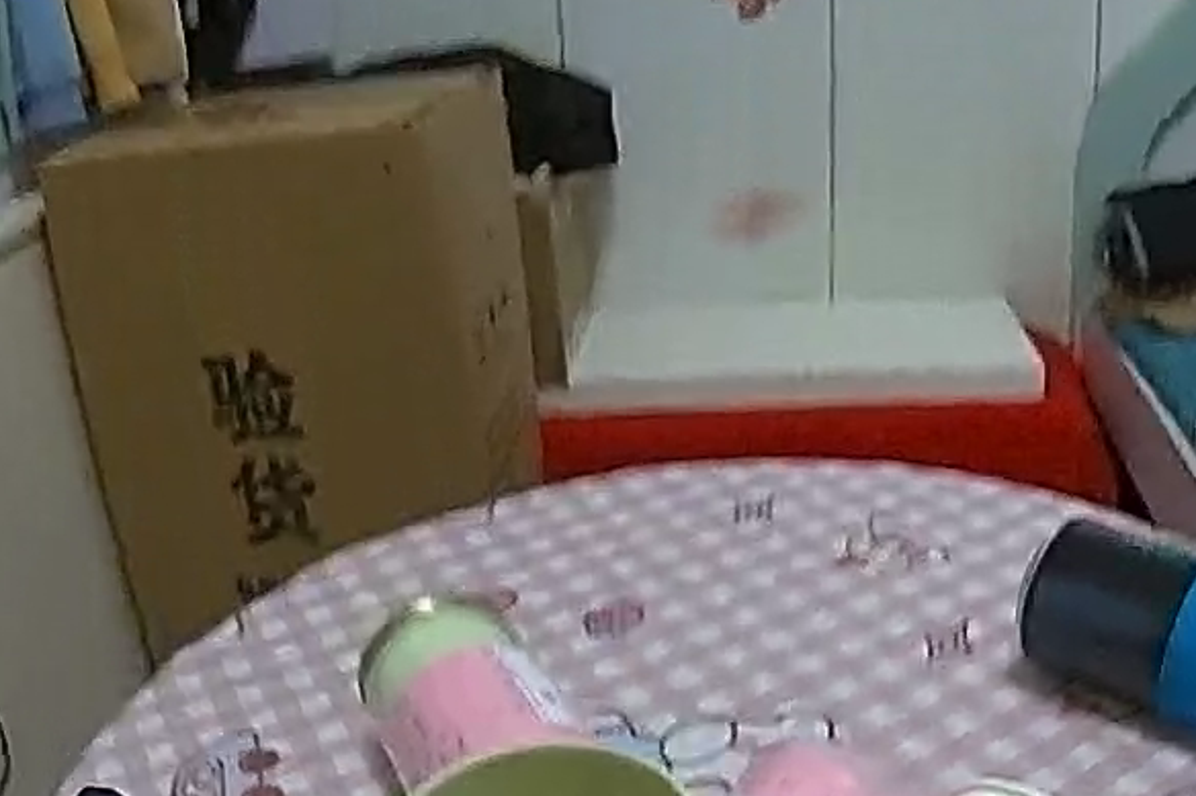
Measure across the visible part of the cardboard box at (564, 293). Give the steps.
True size ≈ 28.4 cm
Edge pixels: (564, 177), (564, 381)
Apparent size = 381 − 177 = 204 px
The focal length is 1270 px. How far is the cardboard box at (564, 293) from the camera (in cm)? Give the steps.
Distance from the camera = focal length × true size / apparent size = 1270 × 28.4 / 204 = 176.8 cm
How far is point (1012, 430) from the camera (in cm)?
160.5
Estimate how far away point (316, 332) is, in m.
1.232
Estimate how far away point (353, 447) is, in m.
1.292
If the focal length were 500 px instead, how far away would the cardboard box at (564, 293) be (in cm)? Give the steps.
Distance from the camera = focal length × true size / apparent size = 500 × 28.4 / 204 = 69.6 cm
